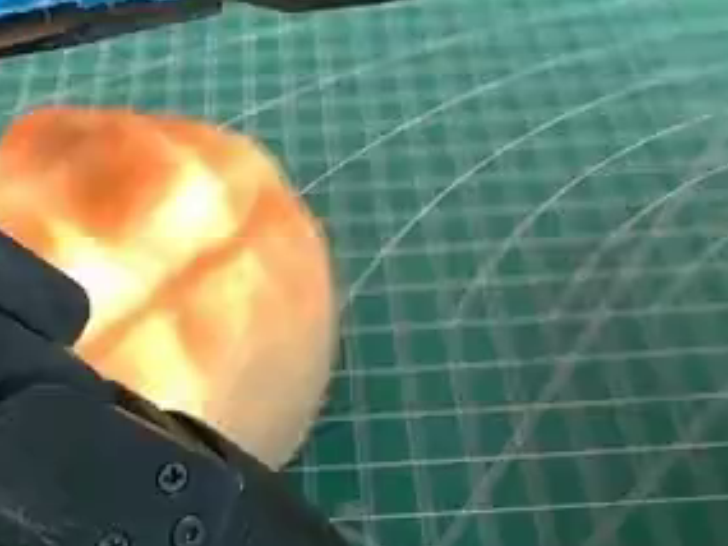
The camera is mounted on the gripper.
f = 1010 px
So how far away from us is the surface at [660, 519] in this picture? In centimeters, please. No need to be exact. The camera is separated from the surface at [660, 519] by 17 cm.
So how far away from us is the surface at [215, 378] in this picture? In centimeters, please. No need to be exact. The camera is separated from the surface at [215, 378] by 14 cm.
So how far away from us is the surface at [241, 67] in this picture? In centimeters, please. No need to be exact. The camera is separated from the surface at [241, 67] by 25 cm.
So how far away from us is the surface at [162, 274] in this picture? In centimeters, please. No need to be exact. The camera is separated from the surface at [162, 274] by 14 cm.
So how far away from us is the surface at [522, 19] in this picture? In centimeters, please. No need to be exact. The camera is separated from the surface at [522, 19] by 26 cm.
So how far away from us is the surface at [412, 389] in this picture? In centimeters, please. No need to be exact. The camera is separated from the surface at [412, 389] by 19 cm.
